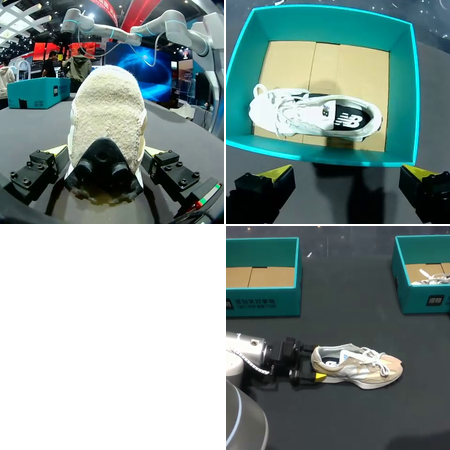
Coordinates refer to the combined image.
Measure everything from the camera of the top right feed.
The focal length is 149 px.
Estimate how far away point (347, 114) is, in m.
0.318
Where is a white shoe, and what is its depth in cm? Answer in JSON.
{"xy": [319, 114], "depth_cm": 25.9}
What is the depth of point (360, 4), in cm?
130.2
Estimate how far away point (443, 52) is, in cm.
45.1
